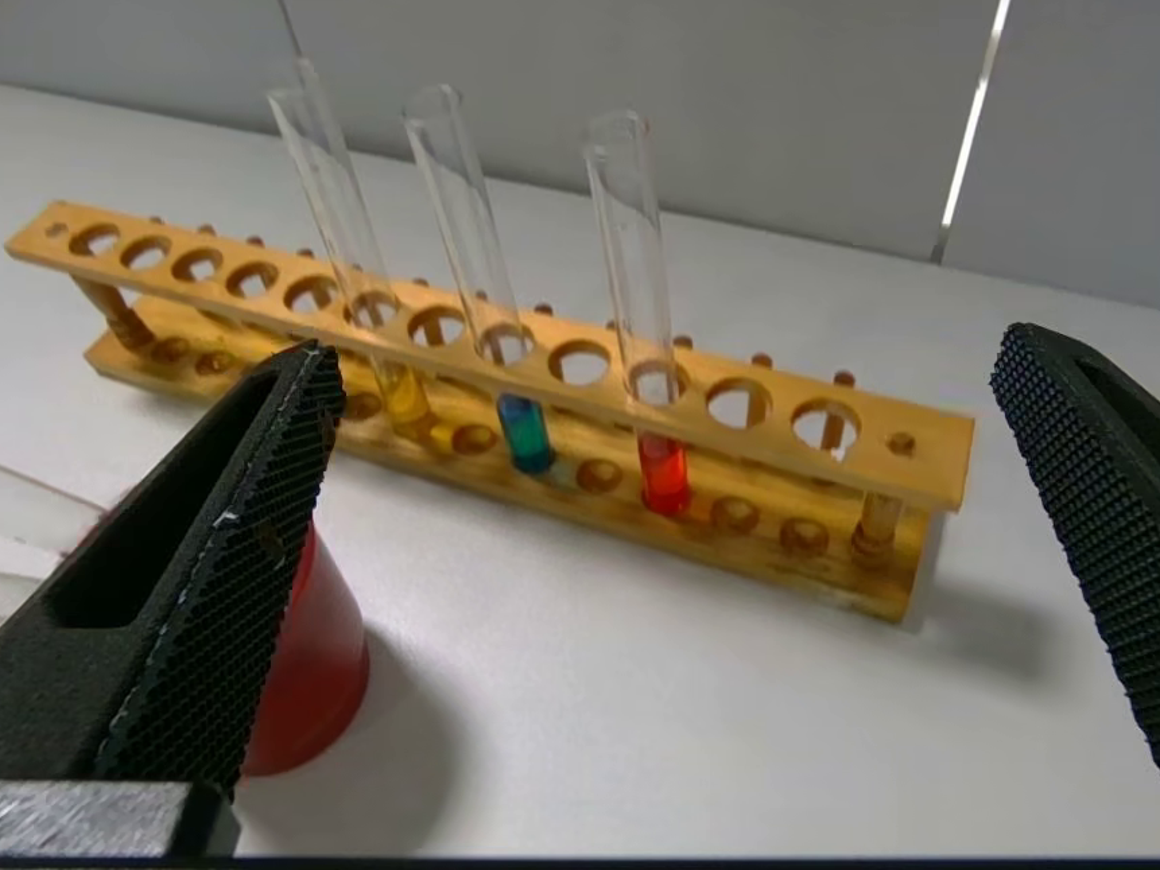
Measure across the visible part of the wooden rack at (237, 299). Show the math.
Physical span ~ 41.6 cm
Opposite edges: (16, 234), (930, 516)
Span in the image = sqrt((930 - 16)**2 + (516 - 234)**2) = 957 px
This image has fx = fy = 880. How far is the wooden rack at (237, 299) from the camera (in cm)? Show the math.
Depth = focal length * physical span / span in the image = 880 * 41.6 / 957 = 38.3 cm
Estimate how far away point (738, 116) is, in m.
0.454
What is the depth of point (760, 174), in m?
0.473
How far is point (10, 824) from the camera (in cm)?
6.1
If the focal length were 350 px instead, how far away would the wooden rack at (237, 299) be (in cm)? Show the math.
Depth = focal length * physical span / span in the image = 350 * 41.6 / 957 = 15.2 cm
